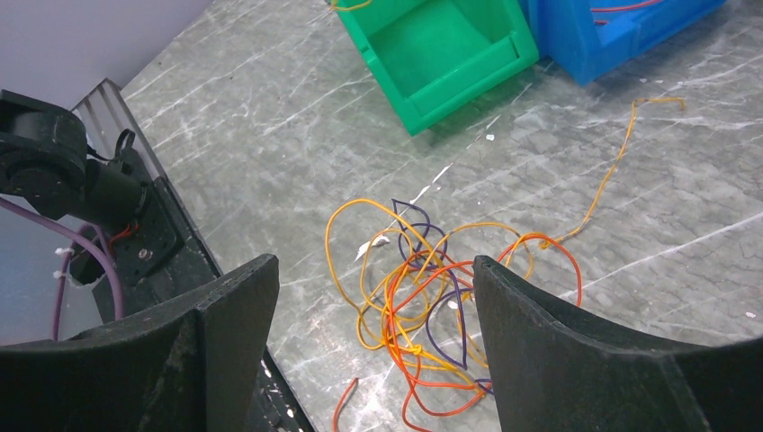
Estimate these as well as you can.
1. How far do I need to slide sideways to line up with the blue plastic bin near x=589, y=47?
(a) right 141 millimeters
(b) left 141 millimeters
(a) right 141 millimeters
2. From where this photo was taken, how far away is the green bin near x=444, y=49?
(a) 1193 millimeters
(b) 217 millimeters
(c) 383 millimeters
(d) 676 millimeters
(c) 383 millimeters
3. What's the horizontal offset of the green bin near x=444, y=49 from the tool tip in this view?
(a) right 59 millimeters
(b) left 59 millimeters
(a) right 59 millimeters
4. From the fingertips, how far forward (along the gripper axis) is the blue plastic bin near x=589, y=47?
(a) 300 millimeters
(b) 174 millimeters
(b) 174 millimeters
